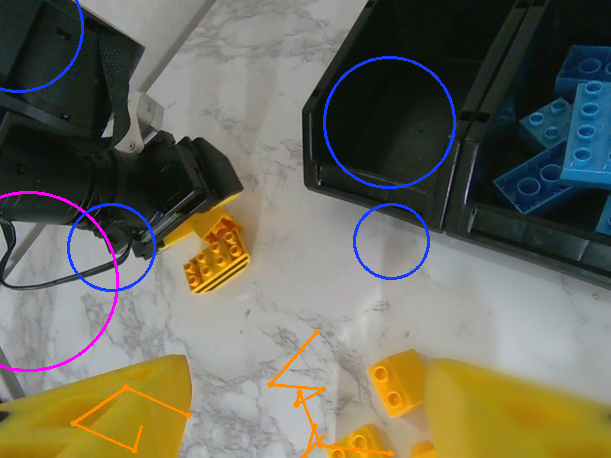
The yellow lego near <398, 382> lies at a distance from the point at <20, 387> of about 41.4 cm.
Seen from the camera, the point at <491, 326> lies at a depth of 24.3 cm.
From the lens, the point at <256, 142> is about 40.5 cm away.
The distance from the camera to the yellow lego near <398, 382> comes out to 22.6 cm.
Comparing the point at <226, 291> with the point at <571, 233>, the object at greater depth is the point at <226, 291>.
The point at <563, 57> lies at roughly 27.7 cm from the camera.
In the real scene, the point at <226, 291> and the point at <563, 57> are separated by 32.8 cm, point to point.
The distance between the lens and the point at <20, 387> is 40.4 cm.
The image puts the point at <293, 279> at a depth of 31.9 cm.
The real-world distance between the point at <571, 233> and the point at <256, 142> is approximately 29.9 cm.
